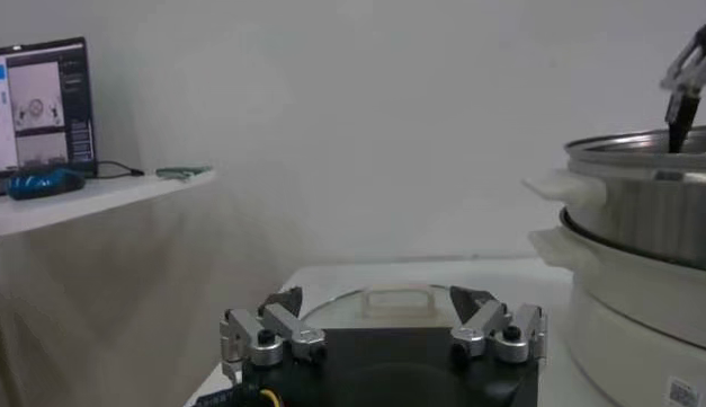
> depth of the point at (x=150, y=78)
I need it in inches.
around 28.9 inches
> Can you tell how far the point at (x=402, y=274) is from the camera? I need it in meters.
around 0.648 meters
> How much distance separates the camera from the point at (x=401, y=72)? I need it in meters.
around 0.640 meters
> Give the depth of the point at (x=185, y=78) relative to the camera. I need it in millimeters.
around 719 millimeters
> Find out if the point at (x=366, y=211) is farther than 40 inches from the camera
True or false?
false
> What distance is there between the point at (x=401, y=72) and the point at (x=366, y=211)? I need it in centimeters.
around 25.7 centimeters
